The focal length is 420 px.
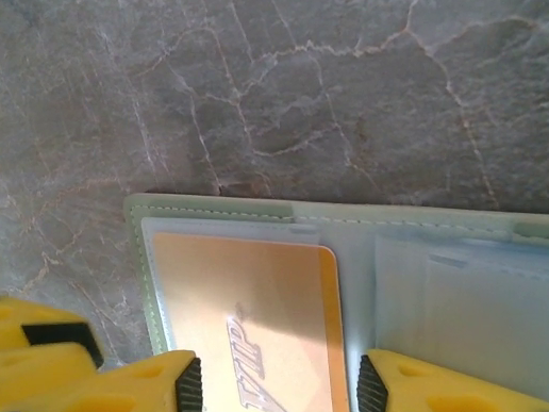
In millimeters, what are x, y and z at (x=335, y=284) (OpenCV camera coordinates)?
(13, 17, 91)

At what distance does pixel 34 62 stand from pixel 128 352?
0.351 feet

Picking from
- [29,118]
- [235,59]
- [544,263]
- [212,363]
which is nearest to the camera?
[544,263]

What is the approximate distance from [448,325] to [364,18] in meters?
0.059

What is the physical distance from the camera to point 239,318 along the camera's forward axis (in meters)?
0.110

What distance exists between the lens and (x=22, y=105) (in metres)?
0.147

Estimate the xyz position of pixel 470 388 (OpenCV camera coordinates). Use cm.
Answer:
(3.4, 3.1, 7.0)

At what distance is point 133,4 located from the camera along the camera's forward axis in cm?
10.5

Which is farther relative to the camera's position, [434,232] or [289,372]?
[289,372]

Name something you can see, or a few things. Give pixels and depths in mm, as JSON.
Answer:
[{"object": "facing page", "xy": [487, 300], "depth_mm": 73}, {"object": "tan-orange plastic card marked VIP", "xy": [253, 311], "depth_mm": 106}]

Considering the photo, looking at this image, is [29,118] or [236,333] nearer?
[236,333]

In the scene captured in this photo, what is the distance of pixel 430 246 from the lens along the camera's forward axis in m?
0.078

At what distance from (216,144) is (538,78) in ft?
0.224

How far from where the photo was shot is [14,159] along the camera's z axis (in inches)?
6.35

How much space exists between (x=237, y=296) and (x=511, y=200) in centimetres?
6.7

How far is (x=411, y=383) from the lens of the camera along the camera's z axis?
2.83 inches

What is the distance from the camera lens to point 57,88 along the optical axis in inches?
5.22

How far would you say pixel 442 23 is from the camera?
0.226ft
